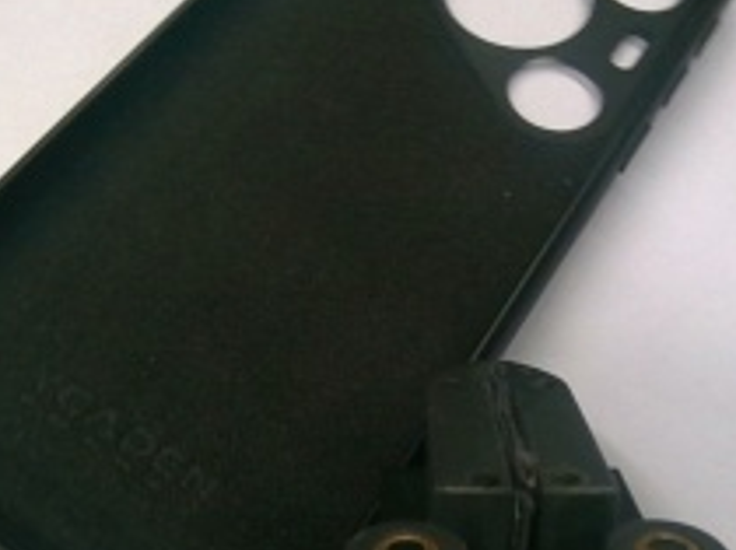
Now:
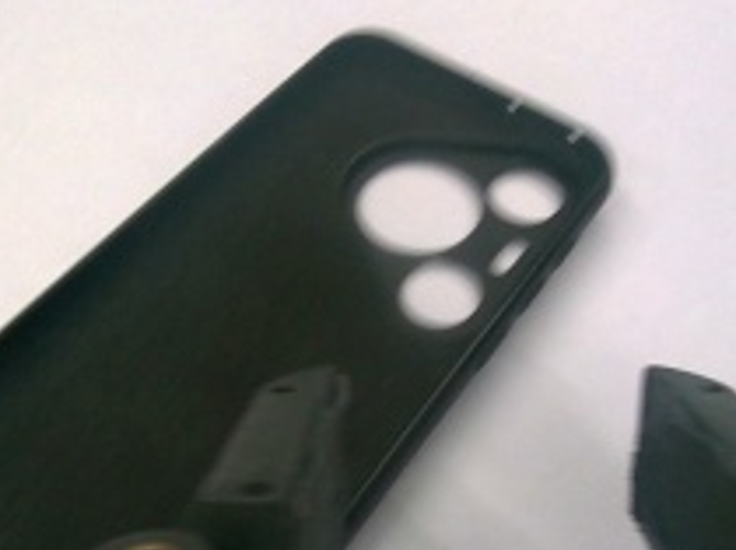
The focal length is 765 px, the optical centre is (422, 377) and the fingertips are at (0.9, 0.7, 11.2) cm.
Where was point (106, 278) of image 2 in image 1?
[157, 81]
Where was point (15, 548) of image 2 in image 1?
[87, 399]
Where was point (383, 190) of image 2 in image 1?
out of view
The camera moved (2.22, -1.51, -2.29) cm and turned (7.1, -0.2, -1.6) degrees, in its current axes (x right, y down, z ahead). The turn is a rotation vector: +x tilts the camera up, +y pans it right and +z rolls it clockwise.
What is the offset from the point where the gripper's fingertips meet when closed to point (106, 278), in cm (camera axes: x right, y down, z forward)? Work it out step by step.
In image 1: (157, 81)
Lens distortion: small
Without the rotation = (157, 81) rotated by (-7.1, 0.2, 1.6) degrees = (177, 179)
Parallax in y = 179 − 278 = -99 px
Pixels from centre = 179 − 377 = -198 px
Depth = (focal length × move down − pixels from centre × move ahead) / parallax = (765 × (-1.51) − (-198) × (-2.29)) / (-99) = (-1155.15 − 453.42) / (-99) = -1608.57 / (-99) = 16.2 cm
Right of the camera = (x − centre x) × depth / focal length = (106 − 422) × 16.2 / 765 = -6.7 cm
Down from the camera = (y − centre y) × depth / focal length = (278 − 377) × 16.2 / 765 = -2.1 cm
From the fingertips = (right, down, depth) − fingertips = (-6.7, -2.1, 16.2) − (0.9, 0.7, 11.2) = (-7.6, -2.8, 5.0) cm
Would the fingertips close on that exact spot? no
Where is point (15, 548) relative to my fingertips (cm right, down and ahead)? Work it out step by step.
In image 1: (87, 399)
Lens distortion: small
Without the rotation = (87, 399) rotated by (-7.1, 0.2, 1.6) degrees = (85, 485)
Parallax in x = 85 − 15 = 70 px
Pixels from centre = 85 − 422 = -337 px
Depth = (focal length × move right − pixels from centre × move ahead) / parallax = (765 × 2.22 − (-337) × (-2.29)) / 70 = (1698.3 − 771.73) / 70 = 926.57 / 70 = 13.2 cm
Right of the camera = (x − centre x) × depth / focal length = (15 − 422) × 13.2 / 765 = -7.0 cm
Down from the camera = (y − centre y) × depth / focal length = (548 − 377) × 13.2 / 765 = 3.0 cm
From the fingertips = (right, down, depth) − fingertips = (-7.0, 3.0, 13.2) − (0.9, 0.7, 11.2) = (-7.9, 2.3, 2.0) cm
Would the fingertips close on that exact spot? no
